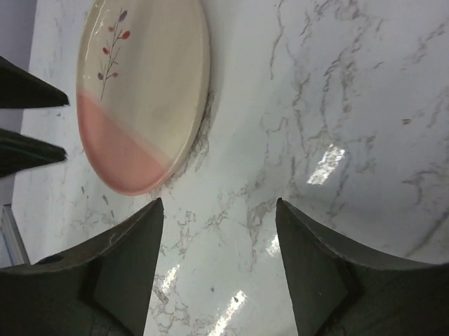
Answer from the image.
- how far ahead along the gripper direction is the plate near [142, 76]
In centimeters, please. Roughly is fine.
- The along-axis distance from the fingertips to the plate works out to 15 centimeters.
- How much do the fingers need to go left or right to get in line with the plate, in centimeters? Roughly is fine.
- Taken left-right from the claw, the plate is located 7 centimeters left.
